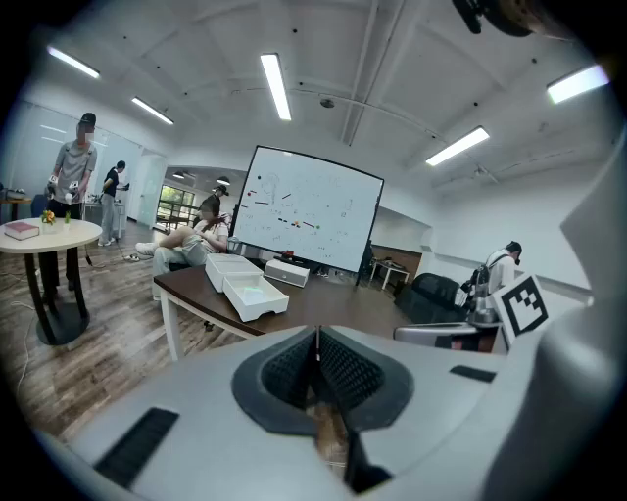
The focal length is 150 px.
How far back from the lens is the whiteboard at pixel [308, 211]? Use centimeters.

I'd say 122 cm.

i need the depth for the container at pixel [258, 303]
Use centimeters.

About 42 cm from the camera.

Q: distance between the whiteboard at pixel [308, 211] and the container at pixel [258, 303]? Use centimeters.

It comes to 94 cm.

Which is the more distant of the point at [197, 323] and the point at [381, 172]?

The point at [381, 172], I'd say.

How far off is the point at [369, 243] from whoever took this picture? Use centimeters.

Maybe 126 cm.

